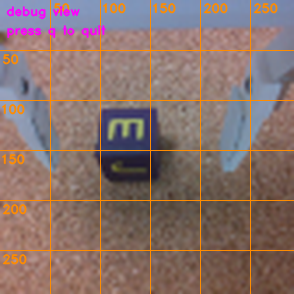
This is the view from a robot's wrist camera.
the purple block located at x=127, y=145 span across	1.4 in
